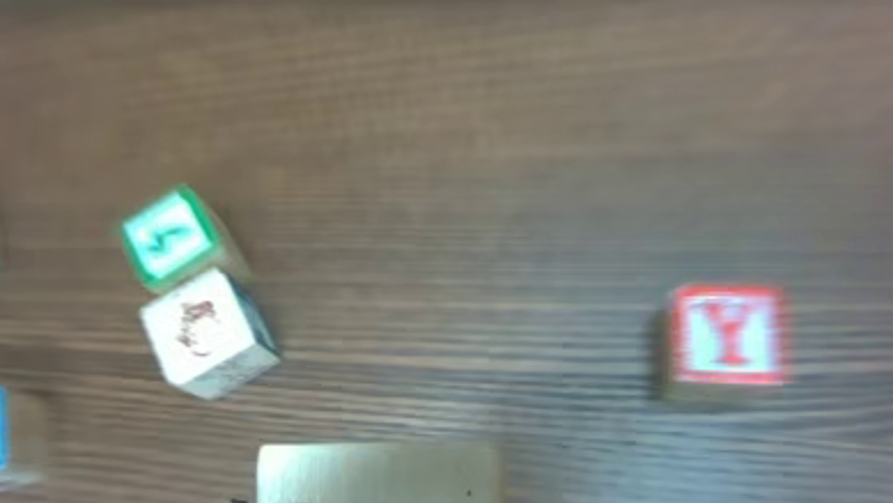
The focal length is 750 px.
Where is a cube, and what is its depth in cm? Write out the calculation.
Position in the image: (203, 320)
Opposite edges: (180, 288), (236, 386)
Span in the image = √((236 - 180)² + (386 - 288)²) = 113 px
Actual span ≈ 3.9 cm
Depth = focal length · actual span / span in the image = 750 · 3.9 / 113 = 25.9 cm
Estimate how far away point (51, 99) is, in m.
0.335
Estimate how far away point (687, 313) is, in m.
0.224
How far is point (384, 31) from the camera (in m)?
0.317
